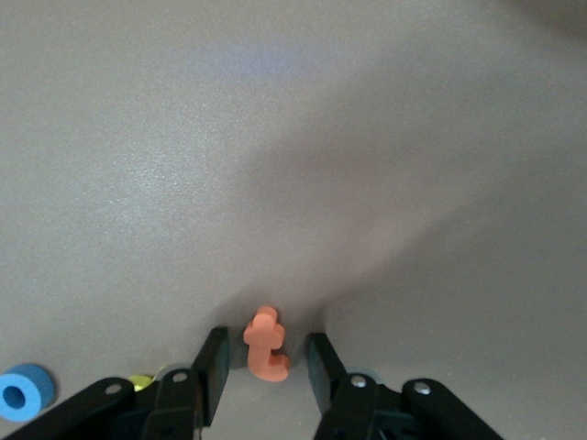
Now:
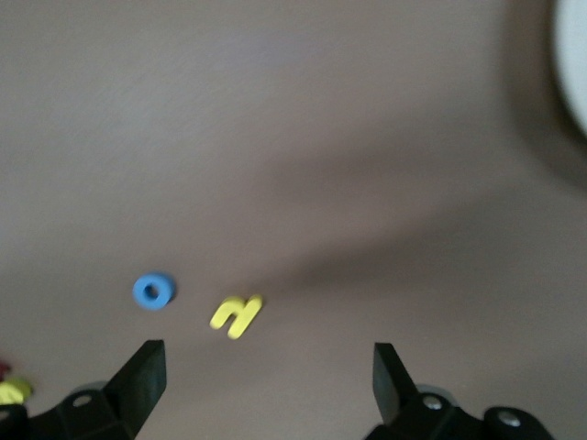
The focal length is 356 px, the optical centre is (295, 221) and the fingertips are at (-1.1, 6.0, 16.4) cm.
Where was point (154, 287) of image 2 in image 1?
[18, 389]
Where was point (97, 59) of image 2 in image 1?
out of view
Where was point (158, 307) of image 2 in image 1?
[28, 417]
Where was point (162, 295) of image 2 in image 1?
[32, 400]
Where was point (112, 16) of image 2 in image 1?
out of view
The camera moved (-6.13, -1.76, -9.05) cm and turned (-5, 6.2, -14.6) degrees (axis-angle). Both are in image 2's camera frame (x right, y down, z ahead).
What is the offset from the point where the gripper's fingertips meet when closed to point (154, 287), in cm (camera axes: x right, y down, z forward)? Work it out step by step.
In image 1: (18, 389)
Lens distortion: small
Without the rotation = (18, 389) rotated by (5, -6.2, 14.6) degrees = (-73, 283)
Disparity in x = -73 - 154 = -227 px
Pixels from centre = -73 - 295 = -368 px
Depth = (focal length × move right - pixels from centre × move ahead) / disparity = (356 × (-6.13) - (-368) × (-9.05)) / (-227) = (-2182.28 - 3330.4) / (-227) = -5512.68 / (-227) = 24.3 cm
Right of the camera = (x - centre x) × depth / focal length = (154 - 295) × 24.3 / 356 = -9.6 cm
Down from the camera = (y - centre y) × depth / focal length = (287 - 221) × 24.3 / 356 = 4.5 cm
From the fingertips = (right, down, depth) - fingertips = (-9.6, 4.5, 24.3) - (-1.1, 6.0, 16.4) = (-8.5, -1.5, 7.9) cm
Between the fingers? no
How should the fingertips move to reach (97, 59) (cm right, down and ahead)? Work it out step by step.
In image 1: out of view, so can't triangulate
Depth ≈ 20.9 cm
Right of the camera ≈ -11.8 cm
Down from the camera ≈ -9.7 cm
From the fingertips = (right, down, depth) - fingertips = (-11.8, -9.7, 20.9) - (-1.1, 6.0, 16.4) = (-10.7, -15.7, 4.5) cm
Between the fingers? no
